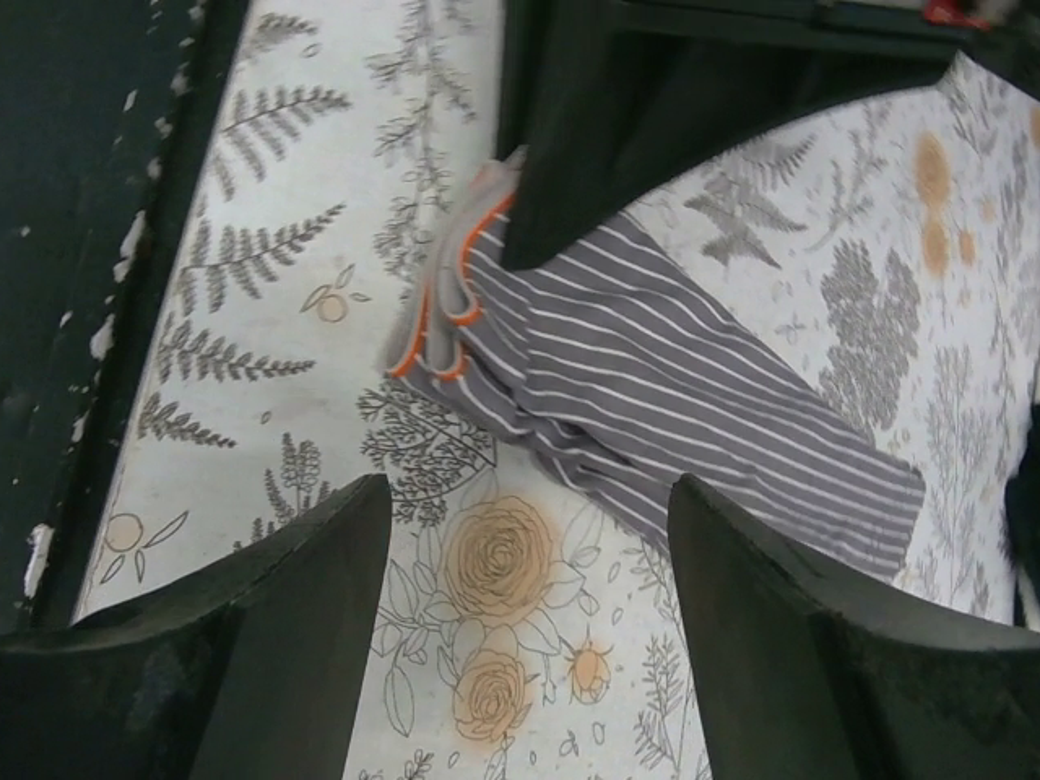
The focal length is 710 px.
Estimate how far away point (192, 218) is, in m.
0.167
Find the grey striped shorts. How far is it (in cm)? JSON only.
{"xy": [580, 353], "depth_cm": 21.8}
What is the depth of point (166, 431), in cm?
16.4
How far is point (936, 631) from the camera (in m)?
0.066
